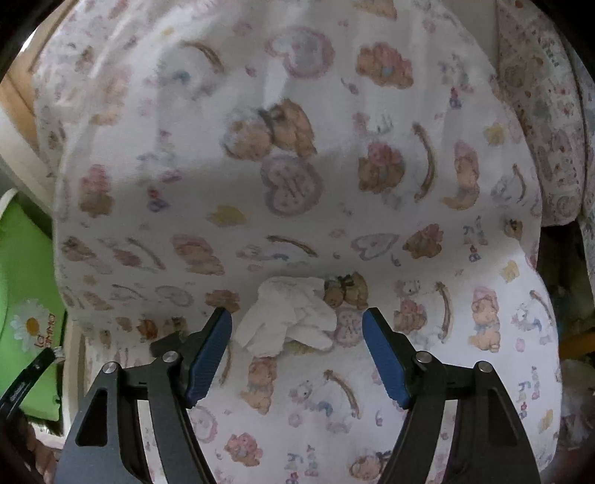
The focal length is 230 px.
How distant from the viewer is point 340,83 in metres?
0.083

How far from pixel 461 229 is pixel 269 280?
5.92 inches

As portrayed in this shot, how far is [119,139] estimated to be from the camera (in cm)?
8.0

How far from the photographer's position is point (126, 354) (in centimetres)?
20.5

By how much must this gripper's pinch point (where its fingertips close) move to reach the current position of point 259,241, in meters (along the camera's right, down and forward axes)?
(-0.022, -0.042, -0.004)

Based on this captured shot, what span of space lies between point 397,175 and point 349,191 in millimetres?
26

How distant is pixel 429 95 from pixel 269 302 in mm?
164

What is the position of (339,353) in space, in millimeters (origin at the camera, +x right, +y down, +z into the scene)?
(28, 69, 141)

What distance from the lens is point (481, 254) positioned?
0.134 meters

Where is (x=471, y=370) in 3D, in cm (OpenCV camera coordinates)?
(6.9, 4.8, 6.2)

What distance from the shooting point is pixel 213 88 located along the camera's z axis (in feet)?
0.264

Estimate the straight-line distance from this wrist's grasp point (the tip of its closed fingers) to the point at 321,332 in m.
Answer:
0.029

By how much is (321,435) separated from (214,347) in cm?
10.0

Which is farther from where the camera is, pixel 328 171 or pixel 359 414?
pixel 359 414

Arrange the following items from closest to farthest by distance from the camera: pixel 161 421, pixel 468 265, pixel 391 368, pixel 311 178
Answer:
pixel 161 421 < pixel 391 368 < pixel 311 178 < pixel 468 265

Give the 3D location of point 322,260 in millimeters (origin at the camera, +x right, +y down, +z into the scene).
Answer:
(17, 6, 149)

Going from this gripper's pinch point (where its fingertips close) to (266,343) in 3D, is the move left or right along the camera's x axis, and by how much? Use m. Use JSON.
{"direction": "left", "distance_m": 0.024}

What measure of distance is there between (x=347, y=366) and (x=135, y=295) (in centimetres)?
19.4

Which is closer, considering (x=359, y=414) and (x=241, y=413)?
(x=359, y=414)

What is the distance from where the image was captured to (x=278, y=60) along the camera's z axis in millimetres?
79

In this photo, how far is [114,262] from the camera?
13.0cm

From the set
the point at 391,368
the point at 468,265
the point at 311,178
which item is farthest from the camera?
the point at 468,265

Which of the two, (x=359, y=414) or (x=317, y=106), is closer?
(x=317, y=106)

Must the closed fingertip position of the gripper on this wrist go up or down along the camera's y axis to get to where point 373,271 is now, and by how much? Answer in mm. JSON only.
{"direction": "up", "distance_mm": 22}

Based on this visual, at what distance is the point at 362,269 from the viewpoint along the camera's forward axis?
0.160 meters

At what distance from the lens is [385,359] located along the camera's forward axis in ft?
0.267

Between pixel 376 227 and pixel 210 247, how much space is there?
95mm
